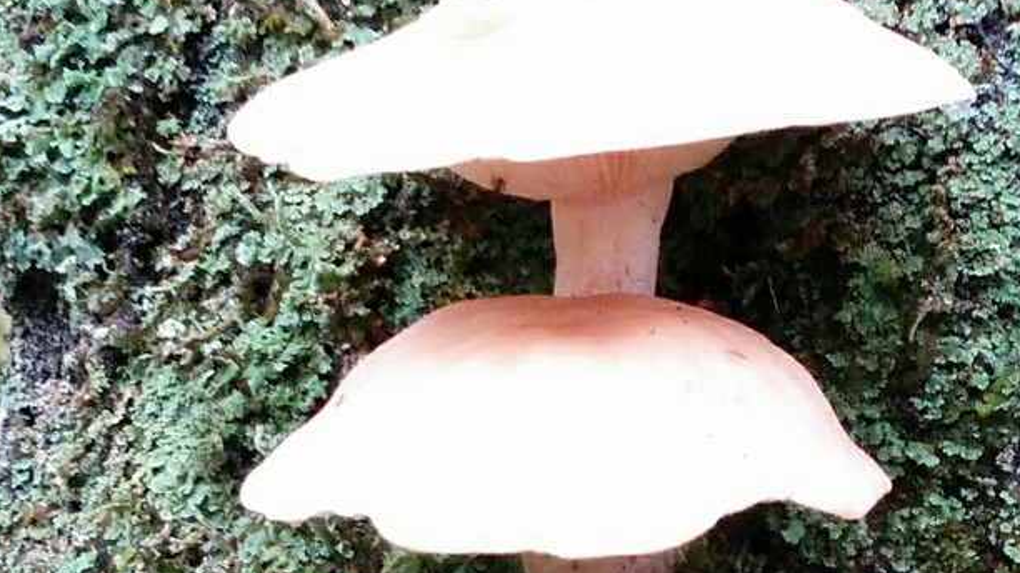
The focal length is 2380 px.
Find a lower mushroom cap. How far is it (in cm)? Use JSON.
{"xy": [567, 428], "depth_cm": 34.5}
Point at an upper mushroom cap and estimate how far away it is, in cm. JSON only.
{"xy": [592, 74], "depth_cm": 33.7}
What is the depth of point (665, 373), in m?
0.355
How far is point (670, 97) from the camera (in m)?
0.333
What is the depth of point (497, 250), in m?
0.436
